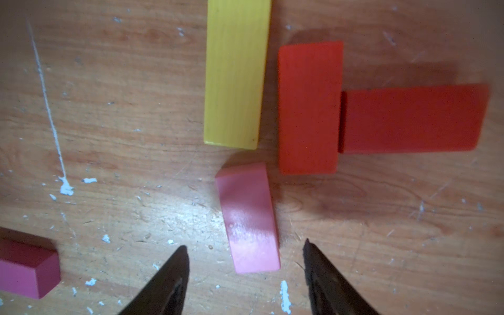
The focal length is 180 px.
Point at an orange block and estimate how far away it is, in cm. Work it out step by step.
Position in the image: (310, 63)
Endpoints: (278, 108), (340, 108)
Apparent span = 340 − 278 = 62 px
Physical span ≈ 3.0 cm
Distance = focal length × physical span / apparent span = 180 × 3.0 / 62 = 8.7 cm
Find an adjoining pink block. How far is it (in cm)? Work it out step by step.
Position in the image: (242, 182)
Endpoints: (224, 223), (273, 215)
Apparent span = √((273 − 224)² + (223 − 215)²) = 50 px
Physical span ≈ 3.0 cm
Distance = focal length × physical span / apparent span = 180 × 3.0 / 50 = 10.8 cm
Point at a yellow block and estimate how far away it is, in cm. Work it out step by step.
Position in the image: (239, 19)
Endpoints: (206, 72), (264, 74)
Apparent span = √((264 − 206)² + (74 − 72)²) = 58 px
Physical span ≈ 3.0 cm
Distance = focal length × physical span / apparent span = 180 × 3.0 / 58 = 9.3 cm
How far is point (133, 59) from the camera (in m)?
0.108
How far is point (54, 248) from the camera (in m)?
0.145
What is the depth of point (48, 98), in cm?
11.8
